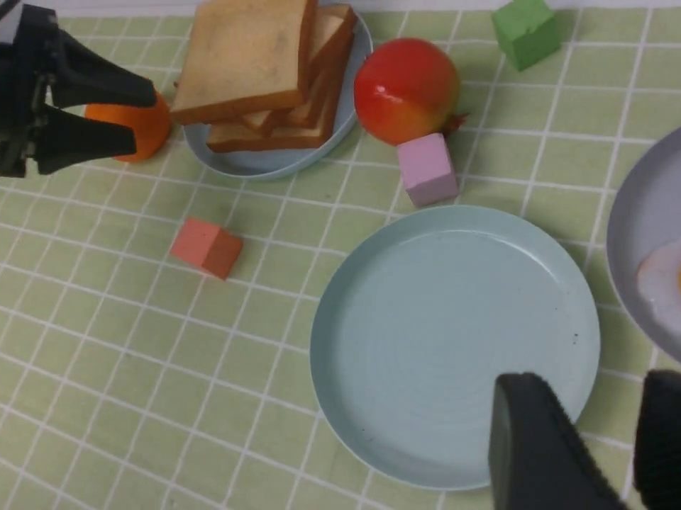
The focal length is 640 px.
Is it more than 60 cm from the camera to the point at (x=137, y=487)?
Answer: No
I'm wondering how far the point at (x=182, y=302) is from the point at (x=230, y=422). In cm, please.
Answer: Looks like 11.9 cm.
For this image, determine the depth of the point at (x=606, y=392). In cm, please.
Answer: 37.7 cm.
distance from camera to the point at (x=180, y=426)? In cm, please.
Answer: The depth is 49.0 cm.
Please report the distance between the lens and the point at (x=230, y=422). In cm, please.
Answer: It's about 47.3 cm away.
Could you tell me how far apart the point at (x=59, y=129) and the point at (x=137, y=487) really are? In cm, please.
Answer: About 27.5 cm.
